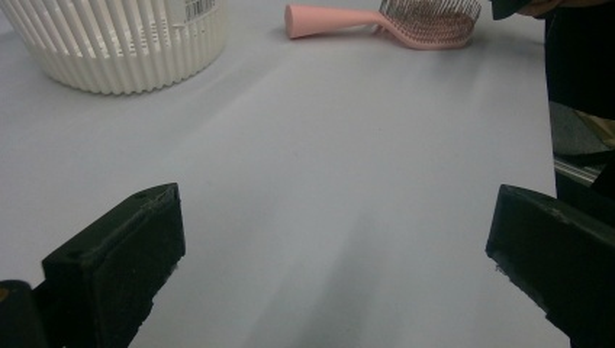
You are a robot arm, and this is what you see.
> how far is it pixel column 448, row 216 to the basket located at column 115, row 44
Report lengths in m.
Around 0.237 m.
> what depth is pixel column 578, row 296 at
Report lengths in m.
Around 0.065 m.
> For pixel column 451, row 142 and pixel column 448, row 216, whose distance to the camera is larger?
Pixel column 451, row 142.
> Checking: how far is pixel column 256, row 271 from pixel column 578, row 296? Report lengths in m.
Around 0.126 m.
